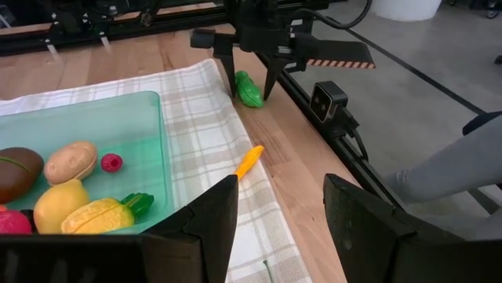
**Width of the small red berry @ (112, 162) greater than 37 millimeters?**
no

